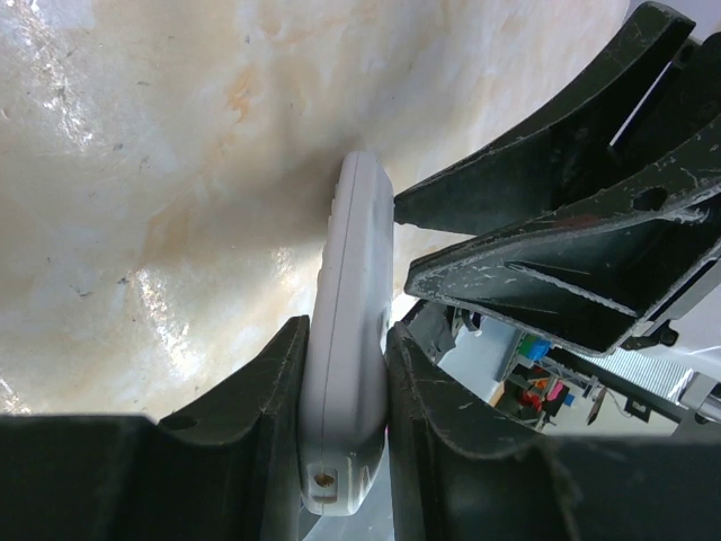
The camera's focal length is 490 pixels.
The distance between the lens and the spot at (x=17, y=134) is 0.098m.
Relative to the camera, the spot at (x=117, y=52) sits at a depth of 0.108m.
By my estimate, the spot at (x=361, y=438) is 0.105m from the camera.
Relative to the camera, the spot at (x=419, y=301) is deeper than the spot at (x=7, y=404) by 0.252m.
